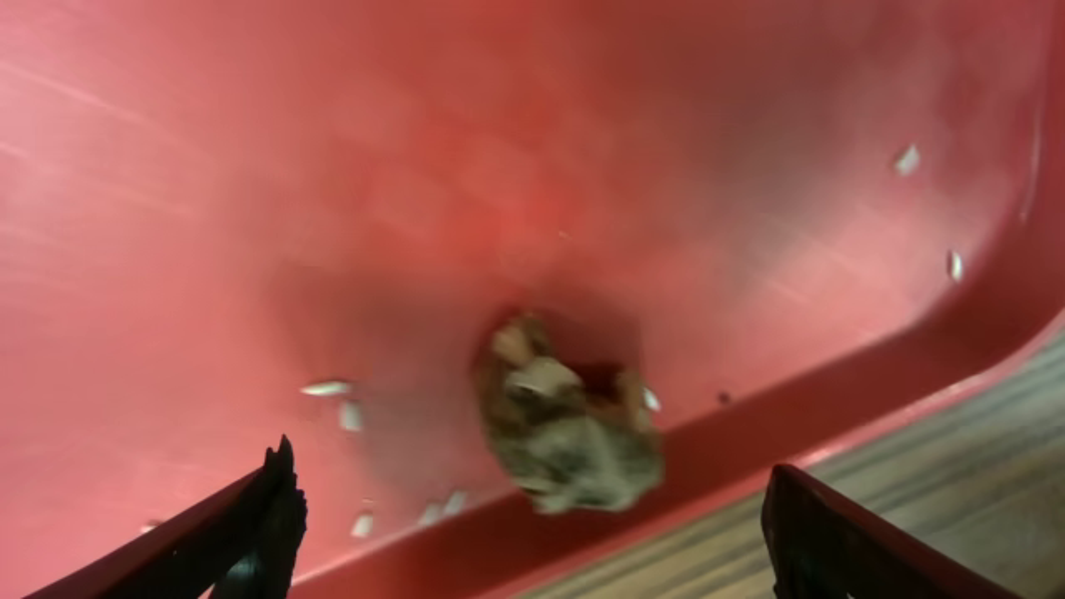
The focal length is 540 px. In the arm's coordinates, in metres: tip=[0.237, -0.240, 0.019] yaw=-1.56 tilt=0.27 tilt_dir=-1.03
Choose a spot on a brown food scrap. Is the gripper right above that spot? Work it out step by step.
Brown food scrap: pixel (566, 423)
Spot straight below the gripper: (516, 462)
Error right in the image ~ 0.009 m
Error up in the image ~ 0.008 m
Image right, in the arm's axes = (cos(yaw), sin(yaw)) = (cos(-1.56), sin(-1.56)) = (0.011, -1.000)
Image up, in the arm's axes = (-sin(yaw), cos(yaw)) = (1.000, 0.011)
Move = error right * image right + error up * image up = 0.009 * (0.011, -1.000) + 0.008 * (1.000, 0.011) = (0.008, -0.009) m
Goal = tip + move = (0.237, -0.240) + (0.008, -0.009) = (0.245, -0.249) m
Length of the move = sqrt(0.008**2 + (-0.009)**2) = 0.012 m
Lined up (within 0.02 m)? 0.012 < 0.02, so yes
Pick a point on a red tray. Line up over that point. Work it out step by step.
Red tray: pixel (333, 183)
Spot straight below the gripper: (516, 462)
Error right in the image ~ -0.030 m
Error up in the image ~ 0.051 m
Image right, in the arm's axes = (cos(yaw), sin(yaw)) = (cos(-1.56), sin(-1.56)) = (0.011, -1.000)
Image up, in the arm's axes = (-sin(yaw), cos(yaw)) = (1.000, 0.011)
Move = error right * image right + error up * image up = -0.030 * (0.011, -1.000) + 0.051 * (1.000, 0.011) = (0.051, 0.031) m
Goal = tip + move = (0.237, -0.240) + (0.051, 0.031) = (0.288, -0.209) m
Length of the move = sqrt(0.051**2 + 0.031**2) = 0.060 m
Lined up to begin with (within 0.02 m)? 0.060 >= 0.02, so no
